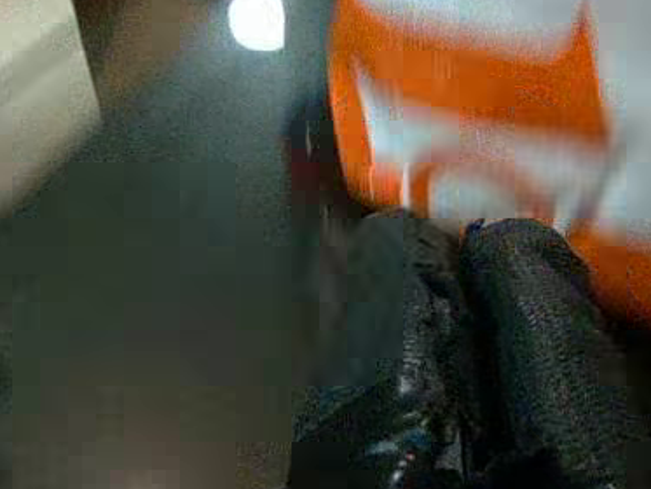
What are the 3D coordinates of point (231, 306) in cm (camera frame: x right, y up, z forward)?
(-3.7, -2.4, 28.8)

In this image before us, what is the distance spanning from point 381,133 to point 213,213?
0.298 ft

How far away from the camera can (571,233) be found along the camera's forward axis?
0.766ft

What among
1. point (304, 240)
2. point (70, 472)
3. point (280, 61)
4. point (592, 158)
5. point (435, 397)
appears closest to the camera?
point (435, 397)

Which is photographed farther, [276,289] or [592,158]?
[276,289]

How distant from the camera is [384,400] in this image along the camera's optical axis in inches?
2.46

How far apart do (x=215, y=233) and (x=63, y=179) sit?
7.6cm

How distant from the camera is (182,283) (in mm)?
294

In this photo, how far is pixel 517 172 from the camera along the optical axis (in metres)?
0.229

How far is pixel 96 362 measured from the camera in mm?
275

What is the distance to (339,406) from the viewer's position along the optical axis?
0.216 feet

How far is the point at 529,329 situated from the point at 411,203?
20.5cm

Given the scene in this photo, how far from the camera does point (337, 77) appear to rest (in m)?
0.281

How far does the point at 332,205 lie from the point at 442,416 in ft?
0.844

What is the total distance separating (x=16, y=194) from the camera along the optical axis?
0.321 m

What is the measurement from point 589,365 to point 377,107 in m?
0.203

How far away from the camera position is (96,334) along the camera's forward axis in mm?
281

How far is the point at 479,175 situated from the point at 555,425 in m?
0.186

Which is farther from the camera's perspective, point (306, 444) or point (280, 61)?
point (280, 61)

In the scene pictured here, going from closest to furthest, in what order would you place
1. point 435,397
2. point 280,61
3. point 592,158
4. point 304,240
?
1. point 435,397
2. point 592,158
3. point 304,240
4. point 280,61

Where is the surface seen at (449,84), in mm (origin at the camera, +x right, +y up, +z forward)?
(40, 52, 224)

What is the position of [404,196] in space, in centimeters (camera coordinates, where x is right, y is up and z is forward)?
(3.1, 1.9, 27.3)

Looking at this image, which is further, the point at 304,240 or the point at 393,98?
the point at 304,240
